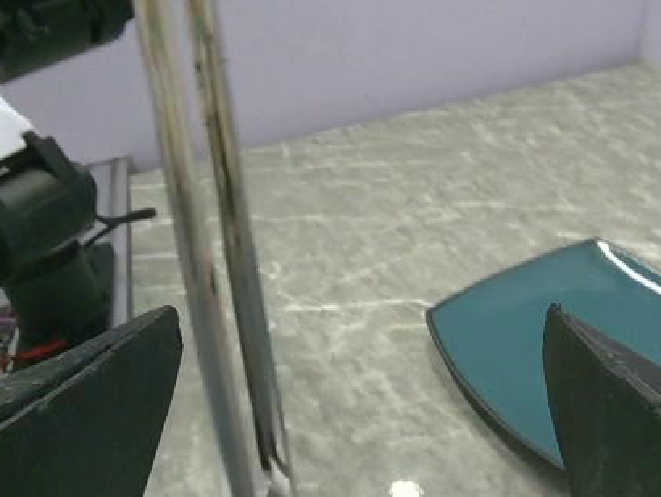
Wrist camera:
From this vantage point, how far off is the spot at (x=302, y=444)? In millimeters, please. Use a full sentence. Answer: Along the camera's viewing axis, the spot at (x=302, y=444) is 402 millimeters out.
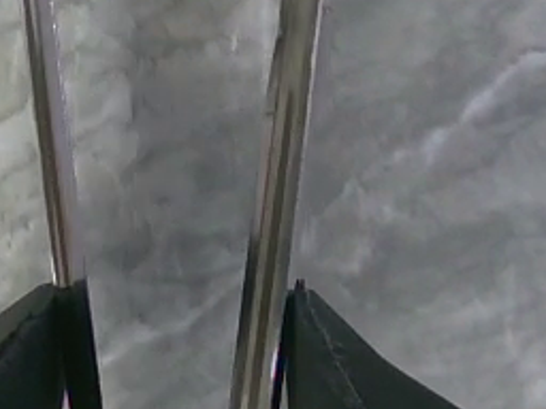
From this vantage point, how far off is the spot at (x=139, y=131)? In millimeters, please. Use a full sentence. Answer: Along the camera's viewing axis, the spot at (x=139, y=131) is 161 millimeters out.
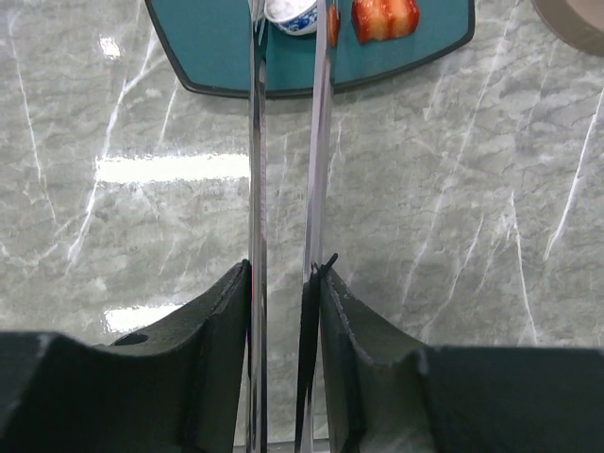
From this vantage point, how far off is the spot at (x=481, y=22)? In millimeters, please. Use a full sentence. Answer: Along the camera's viewing axis, the spot at (x=481, y=22) is 233 millimeters out.
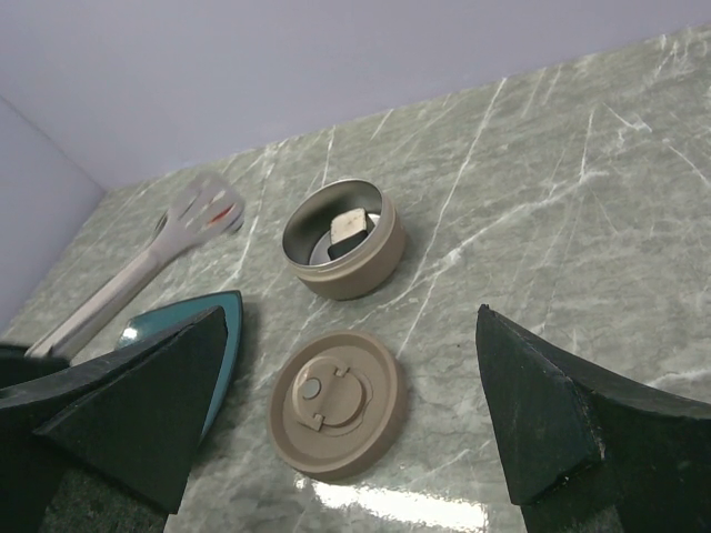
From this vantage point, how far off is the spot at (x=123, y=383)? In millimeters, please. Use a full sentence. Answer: Along the camera's viewing axis, the spot at (x=123, y=383) is 88 millimeters out.
